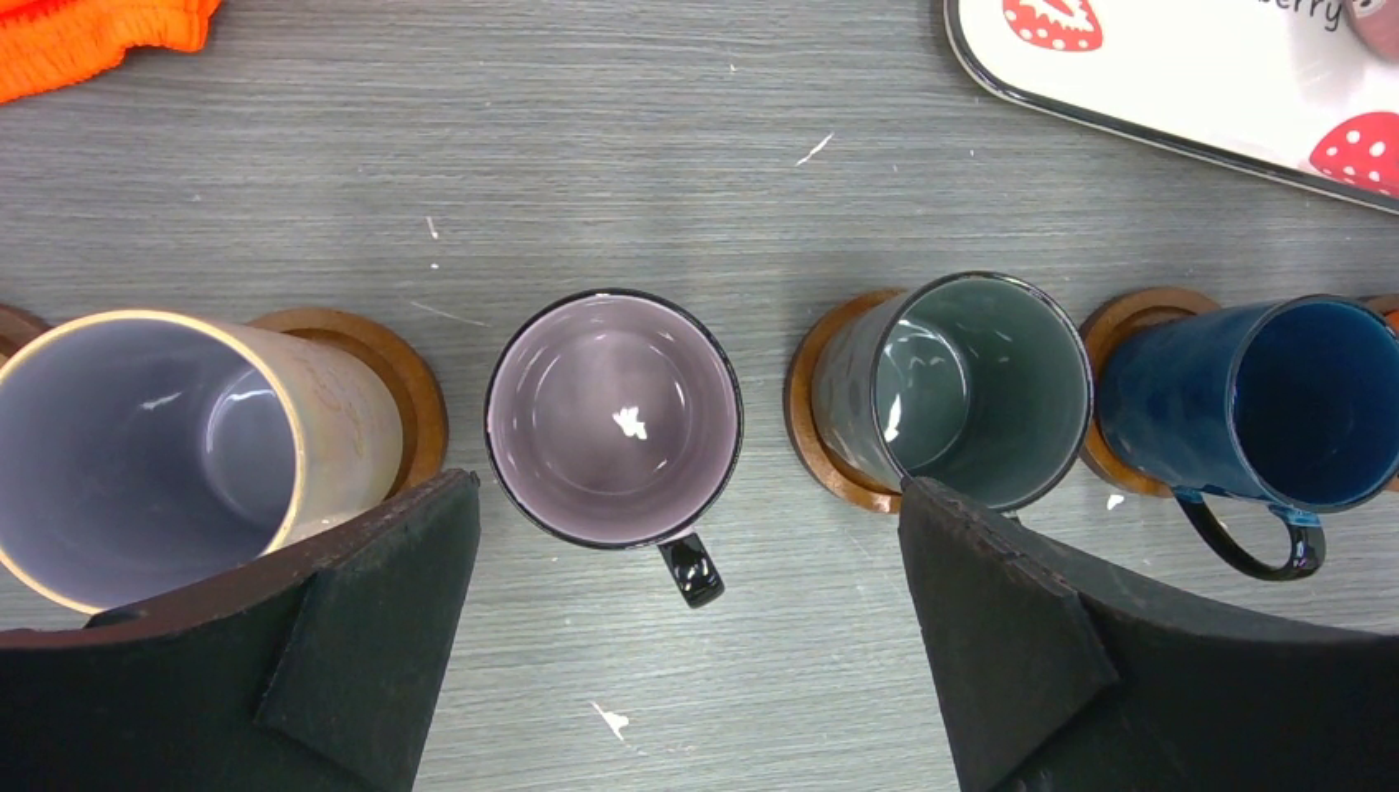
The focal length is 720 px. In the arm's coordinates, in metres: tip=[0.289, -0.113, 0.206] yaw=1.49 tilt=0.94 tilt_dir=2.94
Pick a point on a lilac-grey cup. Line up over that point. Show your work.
Lilac-grey cup: at (614, 403)
Where the gripper would land: (631, 460)
Offset right in the picture ~ -0.008 m
Offset up in the picture ~ 0.026 m
Picture right, in the arm's axes = (cos(yaw), sin(yaw)) = (cos(1.49), sin(1.49)) = (0.081, 0.997)
Picture up, in the arm's axes = (-sin(yaw), cos(yaw)) = (-0.997, 0.081)
Move = offset right * picture right + offset up * picture up = -0.008 * (0.081, 0.997) + 0.026 * (-0.997, 0.081) = (-0.027, -0.006) m
New position = tip + move = (0.289, -0.113) + (-0.027, -0.006) = (0.262, -0.119) m
Length of the move = sqrt((-0.027)**2 + (-0.006)**2) = 0.028 m
Lined up before the move (within 0.02 m)? 0.028 >= 0.02, so no
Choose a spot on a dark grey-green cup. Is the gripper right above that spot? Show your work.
Dark grey-green cup: at (954, 378)
Where the gripper would land: (631, 460)
Offset right in the picture ~ 0.159 m
Offset up in the picture ~ 0.040 m
Picture right, in the arm's axes = (cos(yaw), sin(yaw)) = (cos(1.49), sin(1.49)) = (0.081, 0.997)
Picture up, in the arm's axes = (-sin(yaw), cos(yaw)) = (-0.997, 0.081)
Move = offset right * picture right + offset up * picture up = 0.159 * (0.081, 0.997) + 0.040 * (-0.997, 0.081) = (-0.027, 0.162) m
New position = tip + move = (0.289, -0.113) + (-0.027, 0.162) = (0.262, 0.049) m
Length of the move = sqrt((-0.027)**2 + 0.162**2) = 0.164 m
Lined up (within 0.02 m)? 0.164 >= 0.02, so no
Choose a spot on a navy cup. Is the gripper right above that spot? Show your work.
Navy cup: at (1226, 421)
Where the gripper would land: (631, 460)
Offset right in the picture ~ 0.233 m
Offset up in the picture ~ 0.017 m
Picture right, in the arm's axes = (cos(yaw), sin(yaw)) = (cos(1.49), sin(1.49)) = (0.081, 0.997)
Picture up, in the arm's axes = (-sin(yaw), cos(yaw)) = (-0.997, 0.081)
Move = offset right * picture right + offset up * picture up = 0.233 * (0.081, 0.997) + 0.017 * (-0.997, 0.081) = (0.002, 0.234) m
New position = tip + move = (0.289, -0.113) + (0.002, 0.234) = (0.291, 0.121) m
Length of the move = sqrt(0.002**2 + 0.234**2) = 0.234 m
Lined up (within 0.02 m)? 0.234 >= 0.02, so no
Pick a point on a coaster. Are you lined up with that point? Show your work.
Coaster: at (337, 329)
Where the gripper would land: (631, 460)
Offset right in the picture ~ -0.128 m
Offset up in the picture ~ 0.057 m
Picture right, in the arm's axes = (cos(yaw), sin(yaw)) = (cos(1.49), sin(1.49)) = (0.081, 0.997)
Picture up, in the arm's axes = (-sin(yaw), cos(yaw)) = (-0.997, 0.081)
Move = offset right * picture right + offset up * picture up = -0.128 * (0.081, 0.997) + 0.057 * (-0.997, 0.081) = (-0.067, -0.123) m
New position = tip + move = (0.289, -0.113) + (-0.067, -0.123) = (0.222, -0.236) m
Length of the move = sqrt((-0.067)**2 + (-0.123)**2) = 0.140 m
Lined up (within 0.02 m)? 0.140 >= 0.02, so no
